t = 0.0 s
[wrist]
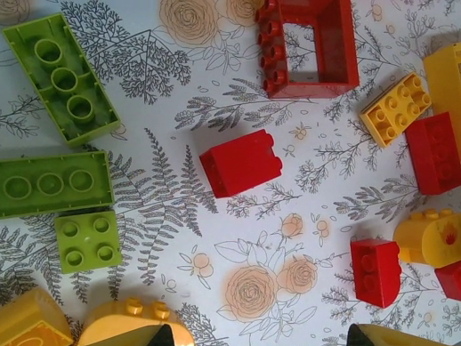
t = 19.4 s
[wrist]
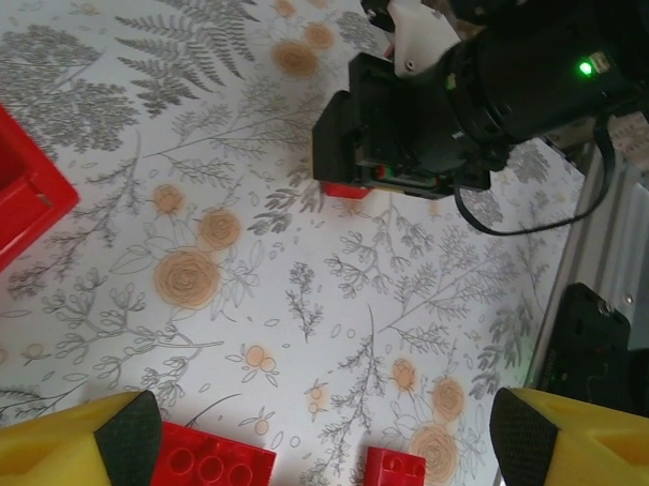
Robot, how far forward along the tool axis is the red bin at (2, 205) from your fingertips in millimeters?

About 122 millimetres

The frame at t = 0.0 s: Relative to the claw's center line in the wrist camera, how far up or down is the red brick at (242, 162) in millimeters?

Up: 8 millimetres

